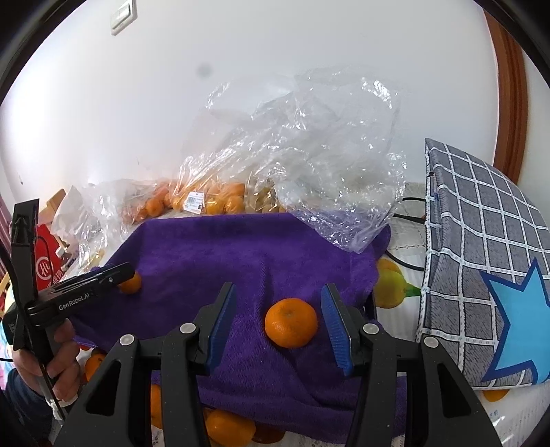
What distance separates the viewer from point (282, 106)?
0.306m

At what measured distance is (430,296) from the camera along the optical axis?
145mm

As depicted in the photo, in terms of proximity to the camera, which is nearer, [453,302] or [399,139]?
[453,302]

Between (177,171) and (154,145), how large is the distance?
0.304 feet

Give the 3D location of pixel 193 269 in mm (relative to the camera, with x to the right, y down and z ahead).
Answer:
(-105, 44, 244)

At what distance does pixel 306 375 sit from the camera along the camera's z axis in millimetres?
127

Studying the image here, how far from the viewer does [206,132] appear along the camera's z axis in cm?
36.3

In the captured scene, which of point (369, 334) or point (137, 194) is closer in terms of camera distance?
point (369, 334)

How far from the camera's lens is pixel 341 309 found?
88 millimetres

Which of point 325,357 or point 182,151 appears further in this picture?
point 182,151

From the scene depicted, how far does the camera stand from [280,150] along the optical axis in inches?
11.59

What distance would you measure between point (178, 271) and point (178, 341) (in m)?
0.202

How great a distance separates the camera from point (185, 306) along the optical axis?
0.199 meters

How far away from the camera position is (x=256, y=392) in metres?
0.122

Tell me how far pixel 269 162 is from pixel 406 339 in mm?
290

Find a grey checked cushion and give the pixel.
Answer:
(481, 275)

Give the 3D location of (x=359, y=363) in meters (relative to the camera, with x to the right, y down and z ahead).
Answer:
(0.029, 0.046, 0.061)

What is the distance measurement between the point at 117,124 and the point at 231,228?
18.62 inches
